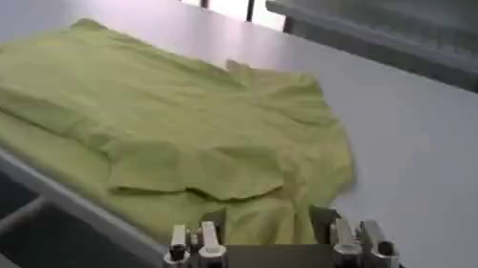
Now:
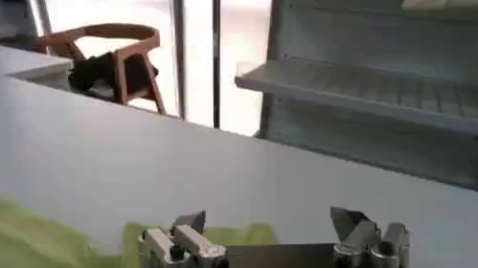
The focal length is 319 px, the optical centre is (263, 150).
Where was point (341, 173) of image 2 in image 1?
[357, 62]
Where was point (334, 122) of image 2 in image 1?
hidden
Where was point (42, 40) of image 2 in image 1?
out of view
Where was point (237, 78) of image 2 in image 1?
[267, 2]
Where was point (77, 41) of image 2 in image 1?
out of view
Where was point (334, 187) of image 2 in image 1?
[352, 68]
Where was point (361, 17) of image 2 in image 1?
out of view
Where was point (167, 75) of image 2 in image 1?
out of view
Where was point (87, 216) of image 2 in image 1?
[196, 59]
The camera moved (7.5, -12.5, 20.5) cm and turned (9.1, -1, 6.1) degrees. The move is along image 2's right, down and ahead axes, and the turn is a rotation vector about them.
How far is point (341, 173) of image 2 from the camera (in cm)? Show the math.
Match in image 1: (357, 62)
Lens distortion: small
Corrected for the turn = (357, 62) rotated by (-9.1, 1, -6.1) degrees = (353, 105)
Shift in y = 105 − 173 = -68 px
Pixels from centre = 105 − 150 = -45 px
Depth = (focal length × move down − pixels from centre × move ahead) ÷ shift = (319 × (-12.5) − (-45) × 20.5) ÷ (-68) = (-3987.5 − (-922.5)) ÷ (-68) = -3065 ÷ (-68) = 45.1 cm
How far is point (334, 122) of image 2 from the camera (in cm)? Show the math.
Match in image 1: hidden, so can't triangulate
Depth by eye ≈ 135.8 cm
